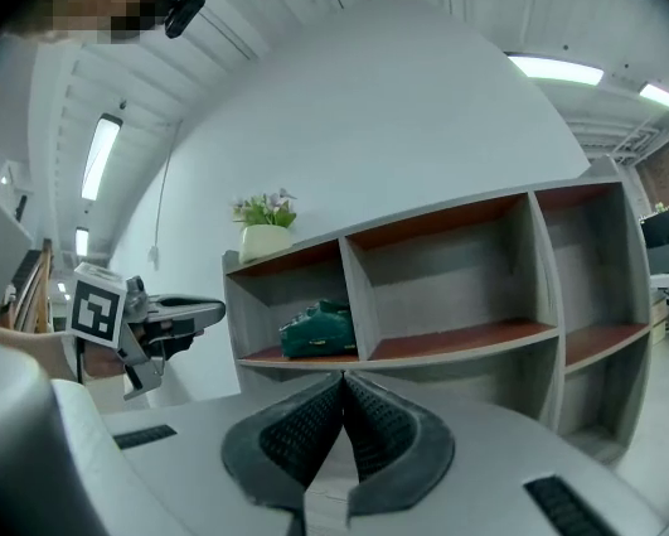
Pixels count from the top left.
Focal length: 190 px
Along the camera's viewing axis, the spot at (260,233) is 0.40 m out.
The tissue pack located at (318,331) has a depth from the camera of 0.33 m.
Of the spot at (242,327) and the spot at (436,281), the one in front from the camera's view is the spot at (436,281).
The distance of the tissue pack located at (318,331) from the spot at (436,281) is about 0.25 m.
